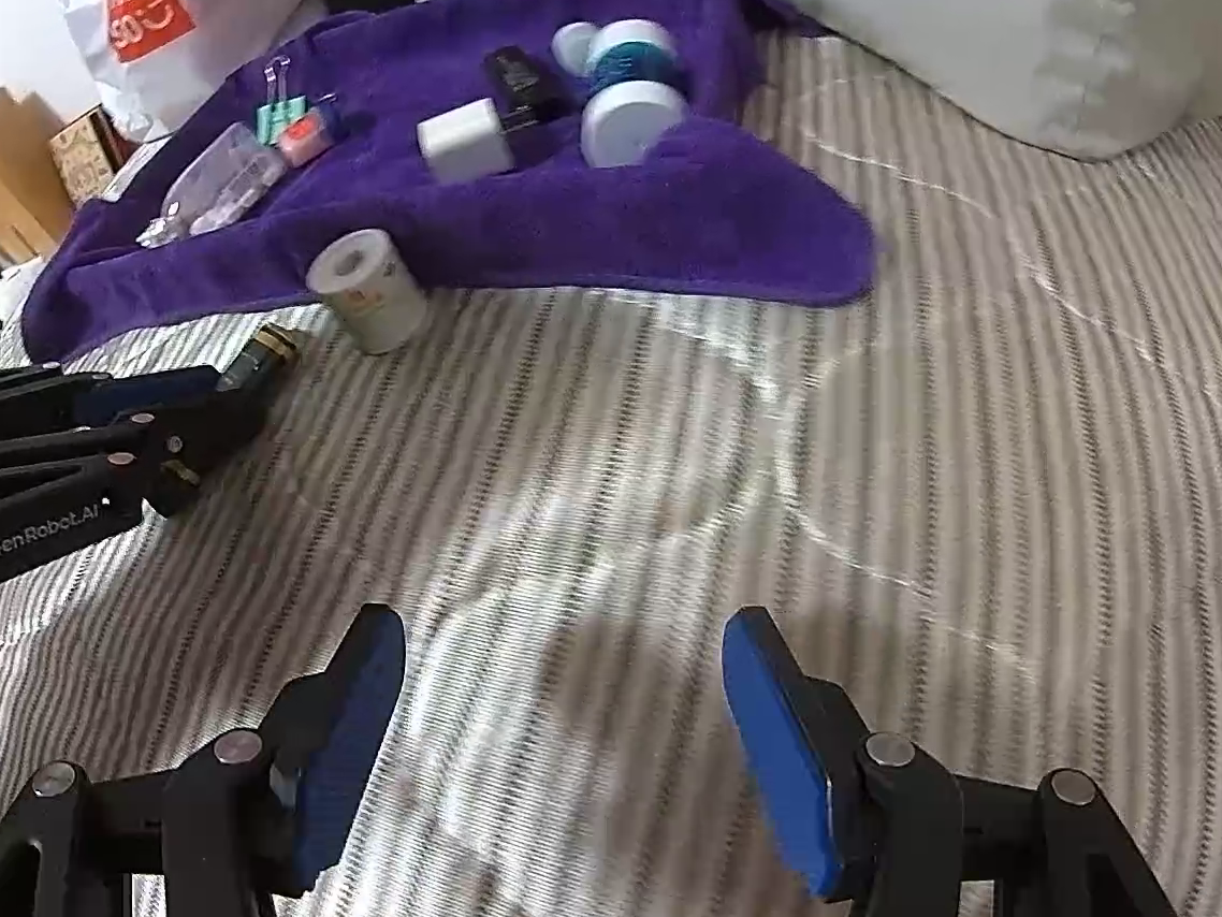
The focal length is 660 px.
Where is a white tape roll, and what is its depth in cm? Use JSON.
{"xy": [362, 279], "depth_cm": 18.9}
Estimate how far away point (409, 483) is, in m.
0.182
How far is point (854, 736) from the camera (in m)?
0.078
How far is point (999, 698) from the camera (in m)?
0.111
